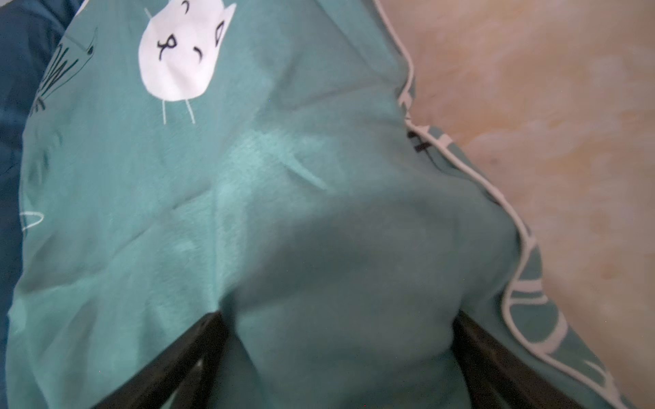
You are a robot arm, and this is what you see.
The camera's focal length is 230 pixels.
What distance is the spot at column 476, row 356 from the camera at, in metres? 0.075 metres
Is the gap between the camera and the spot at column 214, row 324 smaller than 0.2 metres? yes
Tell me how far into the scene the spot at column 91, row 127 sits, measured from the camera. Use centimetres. 18.8 centimetres
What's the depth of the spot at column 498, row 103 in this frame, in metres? 0.135 metres
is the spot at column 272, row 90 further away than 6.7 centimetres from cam yes
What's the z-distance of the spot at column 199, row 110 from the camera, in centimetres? 13.5 centimetres
